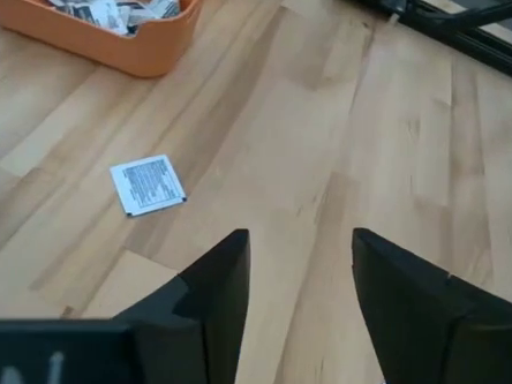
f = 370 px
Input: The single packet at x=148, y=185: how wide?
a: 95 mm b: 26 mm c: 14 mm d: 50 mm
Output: d
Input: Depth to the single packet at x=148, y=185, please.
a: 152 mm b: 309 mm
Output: b
